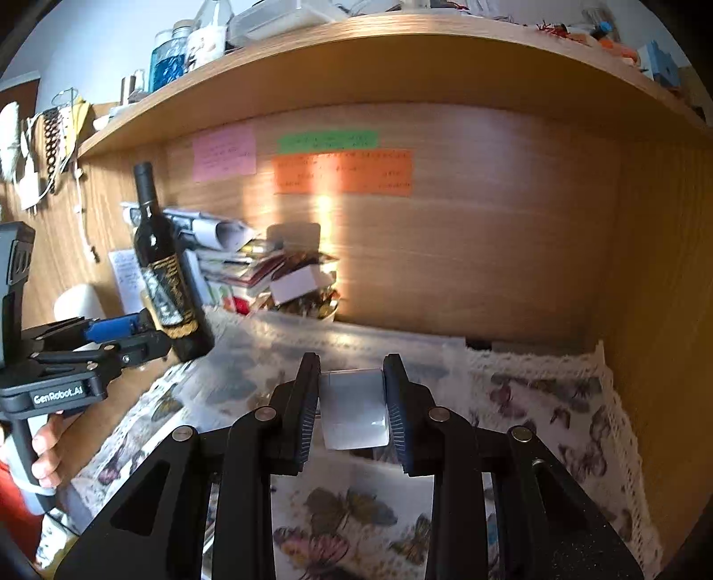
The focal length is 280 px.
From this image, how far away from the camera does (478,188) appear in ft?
1.012

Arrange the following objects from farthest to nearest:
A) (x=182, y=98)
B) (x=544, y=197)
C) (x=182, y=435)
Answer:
1. (x=544, y=197)
2. (x=182, y=98)
3. (x=182, y=435)

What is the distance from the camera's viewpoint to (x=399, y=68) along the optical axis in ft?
0.517

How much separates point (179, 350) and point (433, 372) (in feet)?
1.180

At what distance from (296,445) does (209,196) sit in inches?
19.39

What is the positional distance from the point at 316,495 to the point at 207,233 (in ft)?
1.072

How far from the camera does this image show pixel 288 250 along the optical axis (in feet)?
1.411

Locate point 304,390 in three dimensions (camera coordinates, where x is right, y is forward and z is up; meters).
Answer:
(-0.016, 0.092, -0.033)

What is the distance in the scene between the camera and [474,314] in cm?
39.0

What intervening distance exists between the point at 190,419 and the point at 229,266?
203 millimetres

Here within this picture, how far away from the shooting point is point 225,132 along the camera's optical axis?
0.363 metres

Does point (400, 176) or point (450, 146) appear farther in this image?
point (400, 176)

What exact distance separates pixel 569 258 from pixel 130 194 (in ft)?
2.385

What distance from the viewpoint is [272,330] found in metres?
0.370

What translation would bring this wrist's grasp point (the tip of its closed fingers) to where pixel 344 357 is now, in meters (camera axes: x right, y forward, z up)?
(-0.009, 0.233, -0.045)

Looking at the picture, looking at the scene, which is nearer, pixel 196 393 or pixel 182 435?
pixel 182 435

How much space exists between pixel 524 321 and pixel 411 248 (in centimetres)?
21.3

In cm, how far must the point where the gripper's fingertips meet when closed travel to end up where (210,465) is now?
8.1

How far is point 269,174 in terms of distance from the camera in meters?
0.384

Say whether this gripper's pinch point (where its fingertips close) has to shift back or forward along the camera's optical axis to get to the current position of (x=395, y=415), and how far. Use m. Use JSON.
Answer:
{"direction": "back", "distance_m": 0.044}

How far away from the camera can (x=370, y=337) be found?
14.98 inches

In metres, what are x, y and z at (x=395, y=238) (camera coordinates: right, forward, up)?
(0.063, 0.378, 0.082)

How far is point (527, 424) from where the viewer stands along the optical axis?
0.781 ft

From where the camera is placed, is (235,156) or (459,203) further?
(235,156)

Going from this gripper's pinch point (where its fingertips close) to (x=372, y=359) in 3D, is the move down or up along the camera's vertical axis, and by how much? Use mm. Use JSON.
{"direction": "down", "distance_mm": 47}

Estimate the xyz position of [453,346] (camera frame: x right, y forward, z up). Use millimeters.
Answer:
(143, 359, -69)

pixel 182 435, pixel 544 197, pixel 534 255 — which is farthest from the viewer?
pixel 534 255
